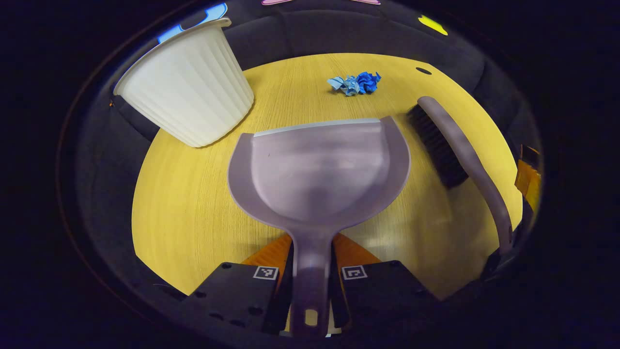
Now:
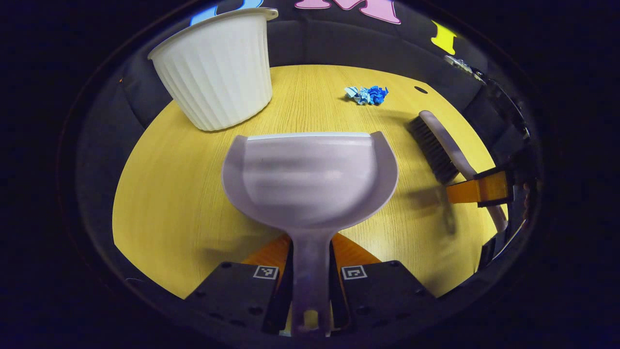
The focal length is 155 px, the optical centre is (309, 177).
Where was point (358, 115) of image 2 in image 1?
[346, 109]
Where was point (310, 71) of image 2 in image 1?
[297, 65]
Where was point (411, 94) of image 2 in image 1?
[411, 77]
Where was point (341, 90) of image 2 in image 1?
[326, 82]
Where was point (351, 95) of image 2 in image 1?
[336, 86]
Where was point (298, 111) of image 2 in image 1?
[279, 114]
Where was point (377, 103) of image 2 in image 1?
[369, 91]
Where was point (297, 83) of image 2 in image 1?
[282, 80]
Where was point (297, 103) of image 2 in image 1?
[280, 105]
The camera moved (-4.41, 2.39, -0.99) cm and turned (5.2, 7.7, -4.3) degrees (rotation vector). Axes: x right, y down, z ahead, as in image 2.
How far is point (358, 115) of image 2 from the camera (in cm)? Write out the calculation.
In image 1: (346, 109)
Lens distortion: too large to triangulate
Estimated depth ≈ 20.7 cm
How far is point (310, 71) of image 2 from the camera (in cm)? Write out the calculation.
In image 1: (297, 65)
Lens distortion: too large to triangulate
Estimated depth ≈ 28.6 cm
